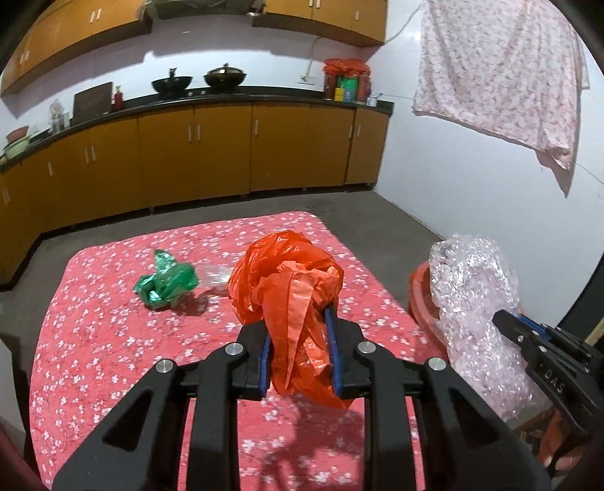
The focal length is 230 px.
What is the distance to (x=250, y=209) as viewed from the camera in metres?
1.553

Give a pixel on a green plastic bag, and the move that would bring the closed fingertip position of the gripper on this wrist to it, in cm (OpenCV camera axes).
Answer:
(166,281), offset (-16.0, 0.8, 11.0)

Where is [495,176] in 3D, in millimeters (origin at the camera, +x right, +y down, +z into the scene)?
(1143, -408, 983)

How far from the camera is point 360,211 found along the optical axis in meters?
1.676

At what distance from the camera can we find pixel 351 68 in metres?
1.582

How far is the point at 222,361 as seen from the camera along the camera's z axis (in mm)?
67

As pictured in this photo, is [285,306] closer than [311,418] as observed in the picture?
Yes

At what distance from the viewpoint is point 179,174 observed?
1320 mm

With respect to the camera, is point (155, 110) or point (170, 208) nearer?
point (155, 110)

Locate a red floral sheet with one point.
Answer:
[97, 340]

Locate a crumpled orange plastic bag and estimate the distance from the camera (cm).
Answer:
[287, 279], 9.6 cm

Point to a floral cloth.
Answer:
[502,71]

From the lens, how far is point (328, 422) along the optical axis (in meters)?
0.167

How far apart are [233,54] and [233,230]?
1.861 m

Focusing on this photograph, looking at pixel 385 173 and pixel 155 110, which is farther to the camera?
pixel 385 173

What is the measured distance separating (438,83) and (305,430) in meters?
1.869

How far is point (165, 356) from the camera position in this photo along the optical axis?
20.1 cm

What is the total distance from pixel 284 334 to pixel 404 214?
1872 mm

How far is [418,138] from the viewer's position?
1466 mm

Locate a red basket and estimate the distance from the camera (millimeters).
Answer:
(419,286), 325 millimeters

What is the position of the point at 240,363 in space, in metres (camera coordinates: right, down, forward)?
(-0.021, 0.040, 0.070)

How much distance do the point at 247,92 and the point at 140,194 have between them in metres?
1.183
